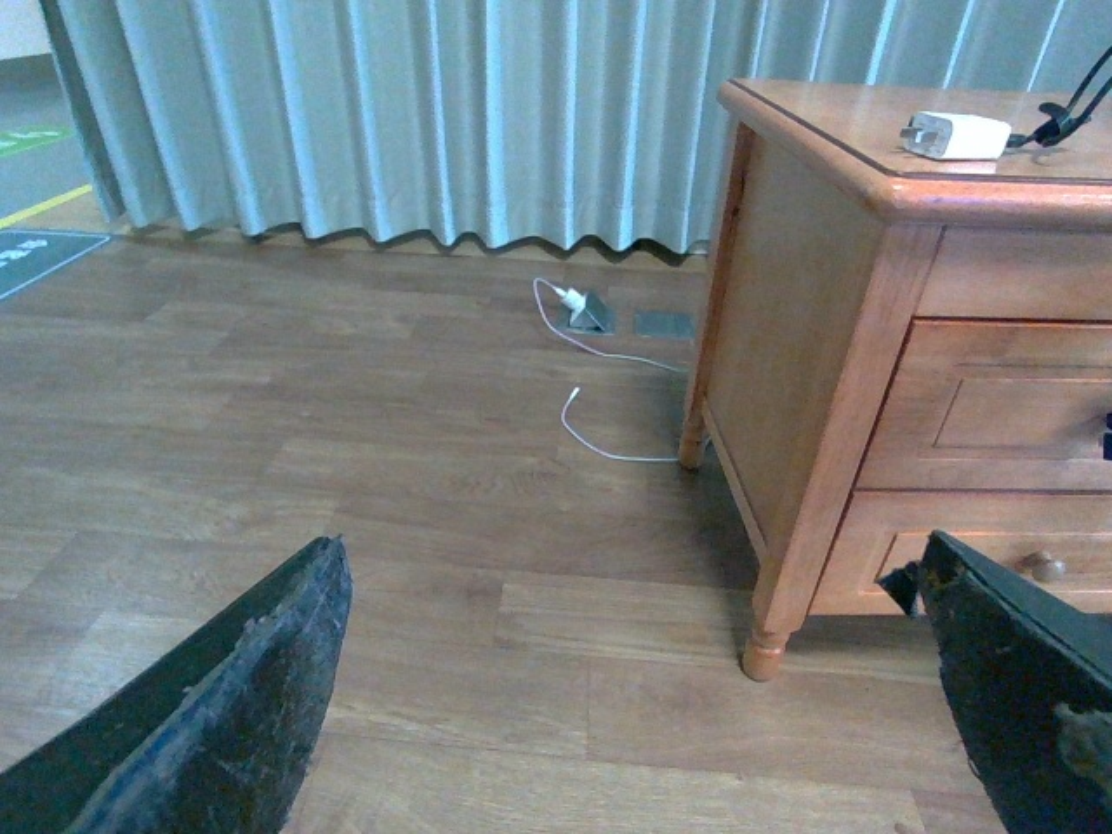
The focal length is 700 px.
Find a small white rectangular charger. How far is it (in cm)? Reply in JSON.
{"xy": [956, 132], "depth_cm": 42.2}
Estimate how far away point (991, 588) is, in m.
0.085
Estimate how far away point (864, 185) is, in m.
0.423
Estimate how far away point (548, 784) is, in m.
0.623
